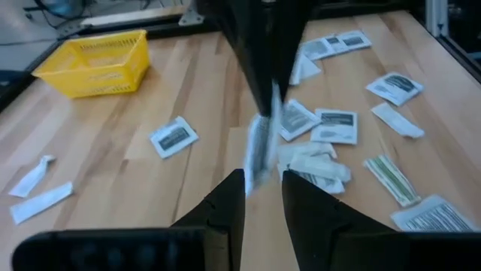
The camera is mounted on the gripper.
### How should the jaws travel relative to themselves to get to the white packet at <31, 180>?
10.7 inches left, 3.8 inches down, 6.4 inches forward

